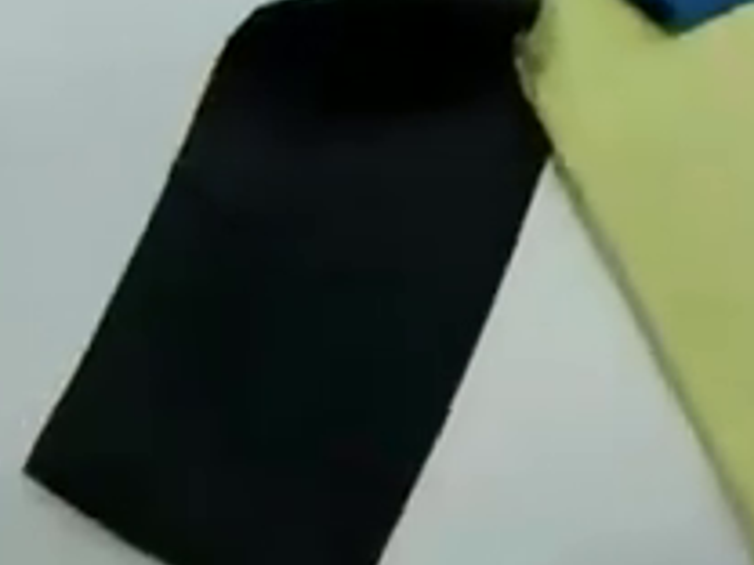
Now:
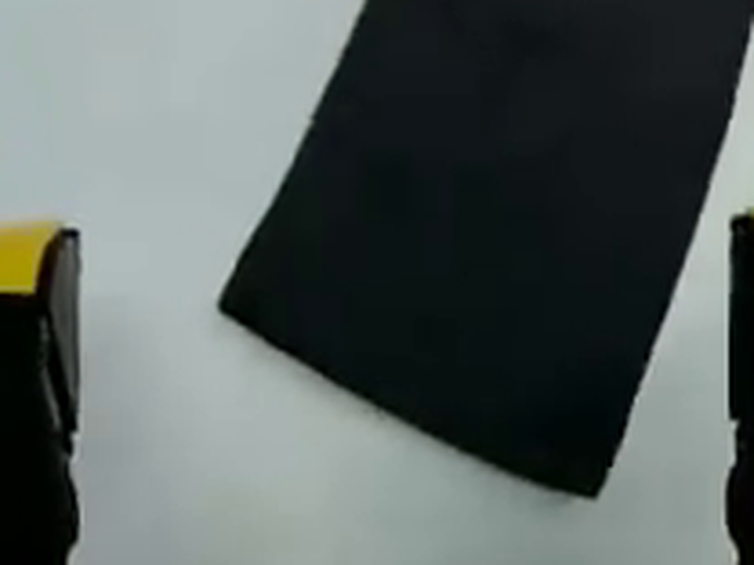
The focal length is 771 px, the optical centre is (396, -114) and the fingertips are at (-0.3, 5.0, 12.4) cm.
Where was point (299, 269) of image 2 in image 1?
[96, 441]
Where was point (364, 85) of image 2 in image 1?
[153, 279]
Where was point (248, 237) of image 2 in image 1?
[53, 407]
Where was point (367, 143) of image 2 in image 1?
[157, 330]
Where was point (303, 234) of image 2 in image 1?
[100, 409]
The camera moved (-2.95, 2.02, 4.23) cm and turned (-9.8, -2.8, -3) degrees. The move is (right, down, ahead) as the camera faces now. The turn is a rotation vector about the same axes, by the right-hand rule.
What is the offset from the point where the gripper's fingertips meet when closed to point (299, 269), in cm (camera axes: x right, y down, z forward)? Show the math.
Same point in image 1: (96, 441)
Lens distortion: too large to triangulate
Depth ≈ 14.5 cm
Right of the camera ≈ -2.0 cm
Down from the camera ≈ 8.0 cm
From the fingertips = (right, down, depth) - fingertips = (-2.0, 8.0, 14.5) - (-0.3, 5.0, 12.4) = (-1.7, 3.0, 2.1) cm
Would closing now pinch that exact spot? no
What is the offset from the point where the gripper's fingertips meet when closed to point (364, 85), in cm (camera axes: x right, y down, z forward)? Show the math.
Same point in image 1: (153, 279)
Lens distortion: too large to triangulate
Depth ≈ 17.8 cm
Right of the camera = (x - centre x) * depth / focal length = (364 - 396) * 17.8 / 771 = -0.7 cm
Down from the camera = (y - centre y) * depth / focal length = (85 - (-114)) * 17.8 / 771 = 4.6 cm
From the fingertips = (right, down, depth) - fingertips = (-0.7, 4.6, 17.8) - (-0.3, 5.0, 12.4) = (-0.4, -0.4, 5.4) cm
Would closing now pinch that exact spot? no
